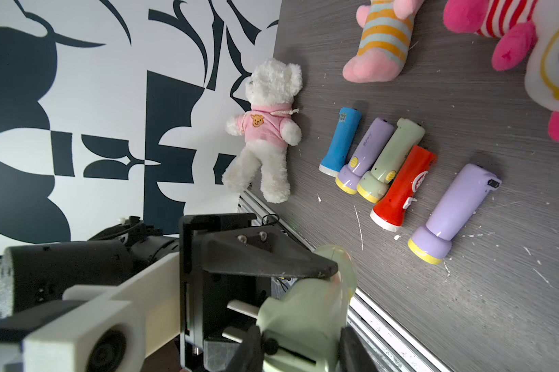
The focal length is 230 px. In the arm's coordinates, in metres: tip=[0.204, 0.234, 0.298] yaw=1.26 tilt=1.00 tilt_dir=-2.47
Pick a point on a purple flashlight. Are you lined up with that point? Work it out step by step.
Purple flashlight: pixel (431, 244)
Going straight down, the gripper lands at: (338, 324)
Gap right in the picture: about -0.058 m (measured in the arm's xy plane; from this camera angle, the point appears right of the landing spot)
Gap up in the picture: about 0.012 m
Picture right, in the arm's axes = (cos(yaw), sin(yaw)) = (cos(1.26), sin(1.26)) = (0.306, 0.952)
Picture up, in the arm's axes = (-sin(yaw), cos(yaw)) = (-0.952, 0.306)
Move = gap right * picture right + gap up * picture up = -0.058 * (0.306, 0.952) + 0.012 * (-0.952, 0.306) = (-0.029, -0.052) m
New position = tip + move = (0.204, 0.234) + (-0.029, -0.052) = (0.175, 0.182) m
Distance to move = sqrt((-0.029)^2 + (-0.052)^2) = 0.060 m
Lined up (within 0.02 m)? 0.060 >= 0.02, so no
